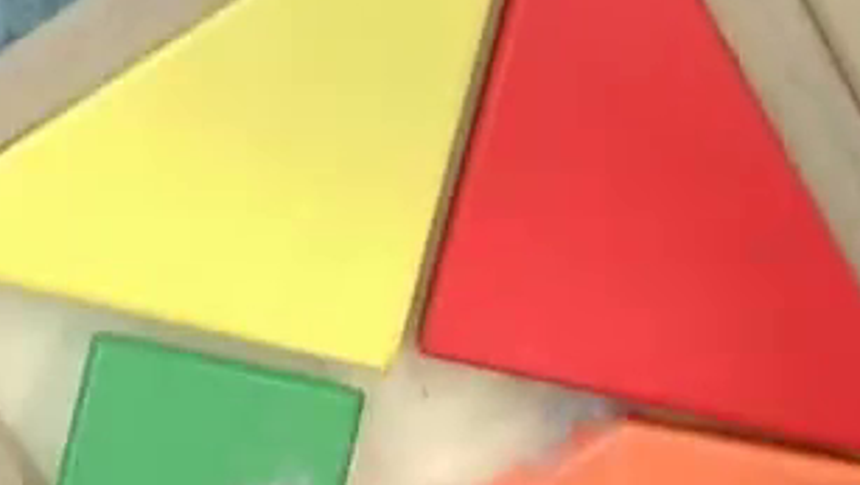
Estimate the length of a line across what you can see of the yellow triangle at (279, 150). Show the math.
Actual size: about 4.4 cm
Opposite edges: (198, 25), (400, 335)
Apparent size = sqrt((400 - 198)^2 + (335 - 25)^2) = 370 px
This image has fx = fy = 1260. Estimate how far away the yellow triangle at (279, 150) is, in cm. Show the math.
Distance from the camera = focal length * actual size / apparent size = 1260 * 4.4 / 370 = 15.0 cm
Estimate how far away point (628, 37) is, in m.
0.15
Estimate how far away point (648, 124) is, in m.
0.15
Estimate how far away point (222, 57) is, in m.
0.15
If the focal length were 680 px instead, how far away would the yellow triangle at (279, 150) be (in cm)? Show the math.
Distance from the camera = focal length * actual size / apparent size = 680 * 4.4 / 370 = 8.1 cm
